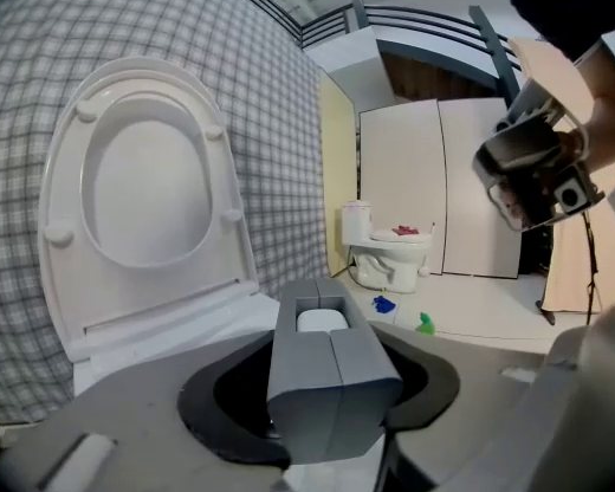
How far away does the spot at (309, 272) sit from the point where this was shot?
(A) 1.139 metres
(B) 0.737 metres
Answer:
A
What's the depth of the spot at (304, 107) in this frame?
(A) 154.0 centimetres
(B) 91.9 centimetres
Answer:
B
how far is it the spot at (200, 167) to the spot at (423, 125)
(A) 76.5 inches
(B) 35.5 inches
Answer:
A
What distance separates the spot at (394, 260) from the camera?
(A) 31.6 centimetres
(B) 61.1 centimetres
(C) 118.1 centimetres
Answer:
C
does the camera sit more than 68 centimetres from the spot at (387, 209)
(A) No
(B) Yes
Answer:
B
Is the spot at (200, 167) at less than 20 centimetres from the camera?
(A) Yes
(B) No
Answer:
B
